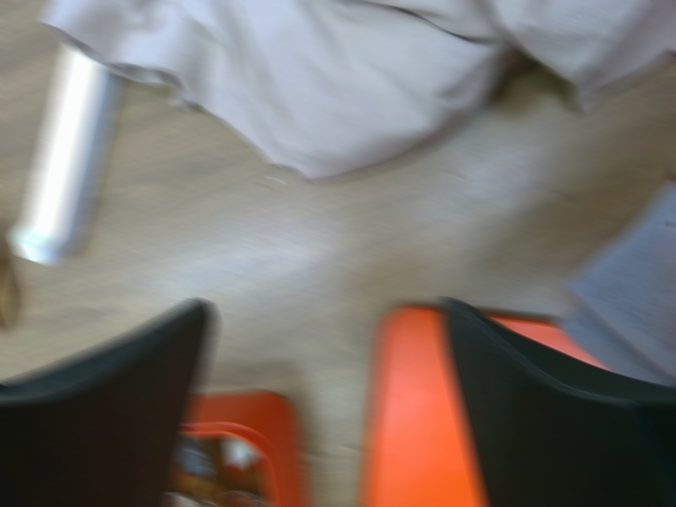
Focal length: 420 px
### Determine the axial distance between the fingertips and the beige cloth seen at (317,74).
around 6.3 inches

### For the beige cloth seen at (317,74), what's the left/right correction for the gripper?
left: 0.3 inches

